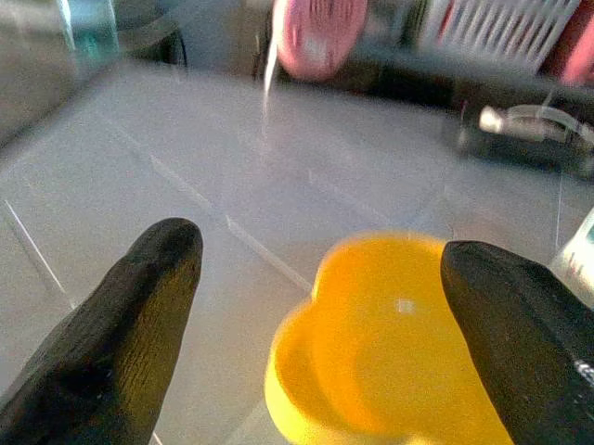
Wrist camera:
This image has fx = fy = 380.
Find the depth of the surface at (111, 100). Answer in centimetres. 41.2
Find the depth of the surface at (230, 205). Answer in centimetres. 27.7
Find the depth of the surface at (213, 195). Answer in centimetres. 28.6
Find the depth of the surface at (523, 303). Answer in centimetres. 6.8
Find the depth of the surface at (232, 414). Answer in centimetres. 15.0
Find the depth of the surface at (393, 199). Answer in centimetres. 33.1
